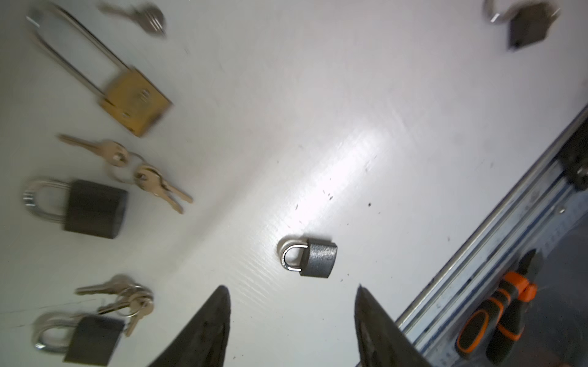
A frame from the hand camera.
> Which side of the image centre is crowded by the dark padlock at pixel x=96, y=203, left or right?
Left
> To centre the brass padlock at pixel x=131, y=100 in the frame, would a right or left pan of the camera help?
Left
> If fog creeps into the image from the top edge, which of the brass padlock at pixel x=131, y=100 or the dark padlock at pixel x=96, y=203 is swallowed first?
The brass padlock
